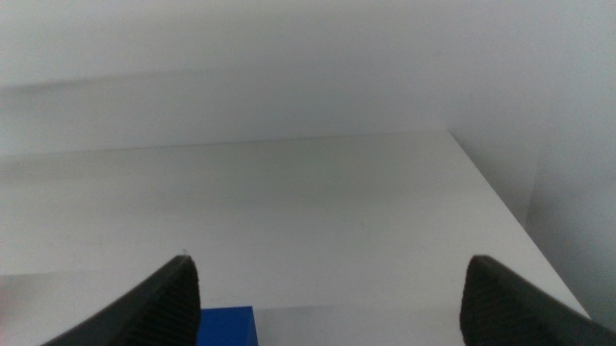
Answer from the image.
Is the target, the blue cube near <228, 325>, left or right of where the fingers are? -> Left.
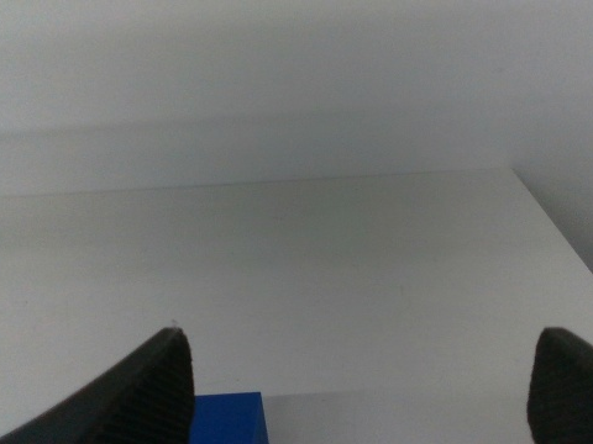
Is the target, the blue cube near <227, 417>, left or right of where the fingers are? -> Left.
